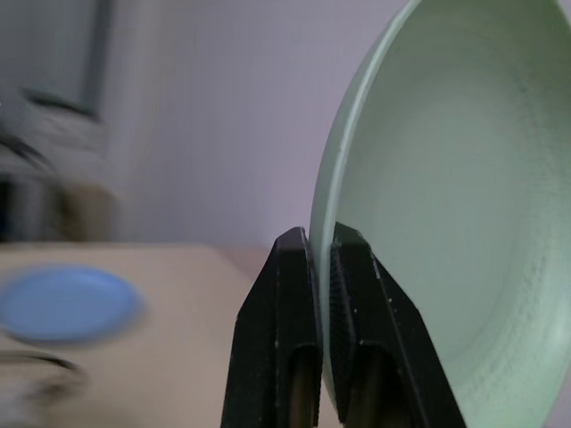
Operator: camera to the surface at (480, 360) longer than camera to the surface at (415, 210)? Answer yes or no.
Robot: Yes.
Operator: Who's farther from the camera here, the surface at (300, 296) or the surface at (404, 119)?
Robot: surface at (404, 119)
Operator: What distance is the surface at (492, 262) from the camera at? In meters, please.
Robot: 0.162
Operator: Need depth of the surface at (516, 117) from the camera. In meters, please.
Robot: 0.155
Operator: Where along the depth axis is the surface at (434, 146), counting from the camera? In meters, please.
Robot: 0.129
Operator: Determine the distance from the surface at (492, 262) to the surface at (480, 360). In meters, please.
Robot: 0.046
